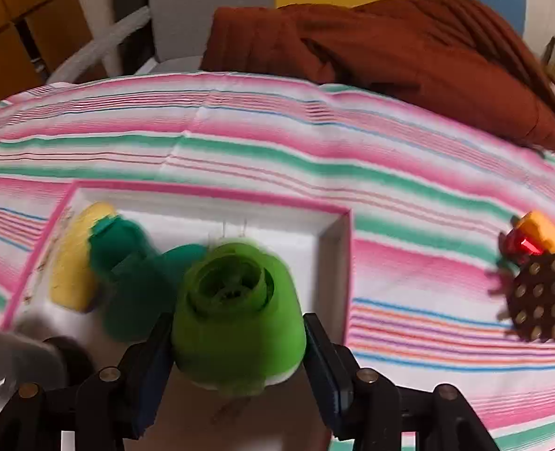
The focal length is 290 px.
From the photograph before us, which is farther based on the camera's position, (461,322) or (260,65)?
(260,65)

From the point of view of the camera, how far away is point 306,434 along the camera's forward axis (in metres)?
0.110

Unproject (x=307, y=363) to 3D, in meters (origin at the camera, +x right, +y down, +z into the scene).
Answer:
(0.012, 0.049, 0.095)

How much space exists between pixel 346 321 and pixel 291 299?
0.116 ft

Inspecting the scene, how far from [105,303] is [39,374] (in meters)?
0.064

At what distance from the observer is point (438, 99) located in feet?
0.803

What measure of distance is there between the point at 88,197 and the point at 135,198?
0.137ft

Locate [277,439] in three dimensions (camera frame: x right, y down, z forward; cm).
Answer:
(0.4, 10.0, 10.9)

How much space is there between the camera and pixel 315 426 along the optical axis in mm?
108

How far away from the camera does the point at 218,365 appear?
8.5 centimetres

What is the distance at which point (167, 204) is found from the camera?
0.167 metres

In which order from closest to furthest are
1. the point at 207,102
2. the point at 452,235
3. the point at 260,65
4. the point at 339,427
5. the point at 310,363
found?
the point at 339,427 → the point at 310,363 → the point at 452,235 → the point at 207,102 → the point at 260,65

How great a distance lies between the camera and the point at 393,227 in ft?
0.584

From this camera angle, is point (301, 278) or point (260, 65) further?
point (260, 65)

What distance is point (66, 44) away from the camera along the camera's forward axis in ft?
2.465

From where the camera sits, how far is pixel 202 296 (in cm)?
9.2

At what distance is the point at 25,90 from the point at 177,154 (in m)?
0.989

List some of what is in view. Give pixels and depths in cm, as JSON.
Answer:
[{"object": "pink-rimmed tray", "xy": [338, 243], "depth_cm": 15.2}]
